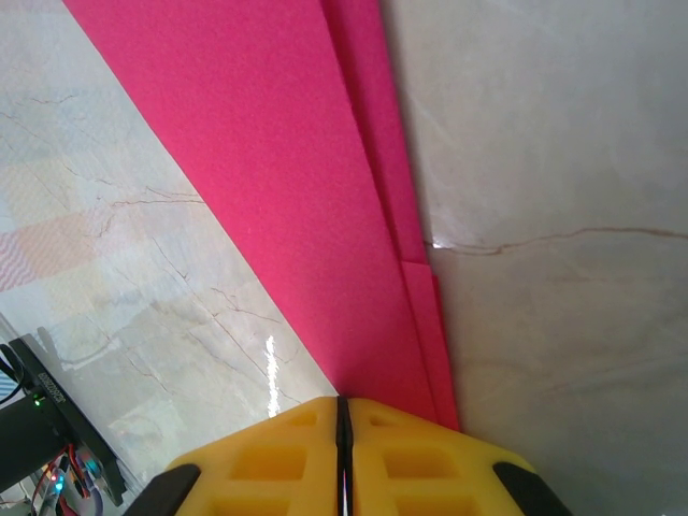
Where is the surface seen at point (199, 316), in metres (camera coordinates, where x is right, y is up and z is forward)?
(-0.042, -0.017, 0.127)

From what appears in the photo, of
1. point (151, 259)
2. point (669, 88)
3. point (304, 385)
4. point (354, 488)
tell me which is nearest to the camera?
point (669, 88)

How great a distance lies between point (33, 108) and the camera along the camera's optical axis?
152 millimetres

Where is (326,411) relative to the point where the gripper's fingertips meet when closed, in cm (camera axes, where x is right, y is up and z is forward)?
(-0.4, 0.6, -1.2)

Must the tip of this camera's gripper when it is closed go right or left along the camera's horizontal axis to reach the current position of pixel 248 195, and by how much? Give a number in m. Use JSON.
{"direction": "left", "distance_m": 0.020}

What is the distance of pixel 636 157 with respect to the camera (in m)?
0.044

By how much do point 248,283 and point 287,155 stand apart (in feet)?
0.127

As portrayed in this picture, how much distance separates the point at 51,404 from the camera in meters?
0.369

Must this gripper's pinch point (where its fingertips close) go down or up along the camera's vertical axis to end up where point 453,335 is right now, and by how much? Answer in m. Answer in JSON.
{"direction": "up", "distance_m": 0.023}

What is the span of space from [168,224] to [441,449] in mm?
91

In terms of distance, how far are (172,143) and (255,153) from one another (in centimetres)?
3.0

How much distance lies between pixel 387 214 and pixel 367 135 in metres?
0.012

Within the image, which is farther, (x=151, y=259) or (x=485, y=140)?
(x=151, y=259)

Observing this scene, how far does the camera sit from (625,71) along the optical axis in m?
0.042

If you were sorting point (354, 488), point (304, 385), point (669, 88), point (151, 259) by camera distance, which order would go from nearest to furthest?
point (669, 88)
point (354, 488)
point (304, 385)
point (151, 259)

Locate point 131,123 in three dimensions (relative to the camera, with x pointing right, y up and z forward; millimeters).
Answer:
(-54, 36, 110)

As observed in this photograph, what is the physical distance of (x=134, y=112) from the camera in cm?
10.6

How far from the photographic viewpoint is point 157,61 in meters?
0.089

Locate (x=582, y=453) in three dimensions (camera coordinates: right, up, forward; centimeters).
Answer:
(3.5, -2.8, 6.1)

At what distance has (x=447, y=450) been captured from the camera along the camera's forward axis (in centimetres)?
6.7

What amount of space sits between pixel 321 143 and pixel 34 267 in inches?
10.22

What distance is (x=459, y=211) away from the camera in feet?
0.193

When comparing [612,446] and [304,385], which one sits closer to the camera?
[612,446]

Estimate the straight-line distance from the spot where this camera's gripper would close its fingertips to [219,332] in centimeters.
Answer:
4.8

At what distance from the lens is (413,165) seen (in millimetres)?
61
